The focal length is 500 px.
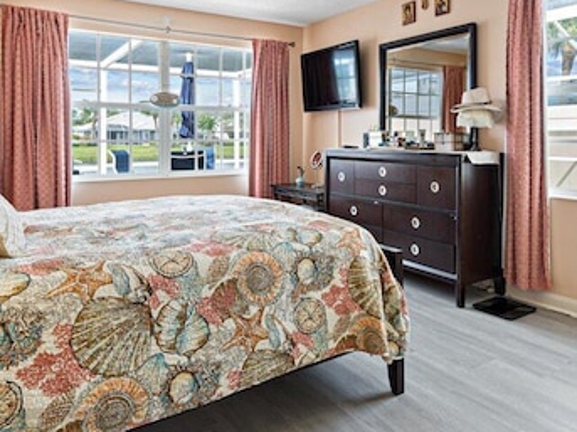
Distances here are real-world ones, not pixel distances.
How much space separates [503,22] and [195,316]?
306 cm

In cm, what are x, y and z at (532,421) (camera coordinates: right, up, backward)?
(102, -84, -211)

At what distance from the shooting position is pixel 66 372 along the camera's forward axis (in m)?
1.63

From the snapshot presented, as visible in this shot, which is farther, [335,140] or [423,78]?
[335,140]

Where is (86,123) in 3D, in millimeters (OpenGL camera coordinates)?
(-1879, 888, -4771)

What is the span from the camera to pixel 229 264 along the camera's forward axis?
6.39 ft

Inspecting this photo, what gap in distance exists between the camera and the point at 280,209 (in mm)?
2749

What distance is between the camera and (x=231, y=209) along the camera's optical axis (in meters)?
2.75

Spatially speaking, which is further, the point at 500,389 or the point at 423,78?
the point at 423,78

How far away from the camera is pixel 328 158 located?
182 inches

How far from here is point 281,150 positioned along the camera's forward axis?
5.58 metres

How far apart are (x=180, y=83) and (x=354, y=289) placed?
366 cm

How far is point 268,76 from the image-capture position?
5.39 metres

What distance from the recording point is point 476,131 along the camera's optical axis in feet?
12.2

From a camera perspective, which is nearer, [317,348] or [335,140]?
[317,348]

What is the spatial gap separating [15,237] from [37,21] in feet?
10.2

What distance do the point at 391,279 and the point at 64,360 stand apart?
1378 mm

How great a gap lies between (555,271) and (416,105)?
1.78m

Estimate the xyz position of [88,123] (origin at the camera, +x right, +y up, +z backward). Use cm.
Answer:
(-187, 89, -478)

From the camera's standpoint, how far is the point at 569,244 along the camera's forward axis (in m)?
3.26

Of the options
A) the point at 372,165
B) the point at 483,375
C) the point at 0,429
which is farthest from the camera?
the point at 372,165

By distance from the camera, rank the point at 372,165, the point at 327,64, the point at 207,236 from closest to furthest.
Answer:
the point at 207,236, the point at 372,165, the point at 327,64

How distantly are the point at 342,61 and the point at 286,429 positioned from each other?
374 centimetres
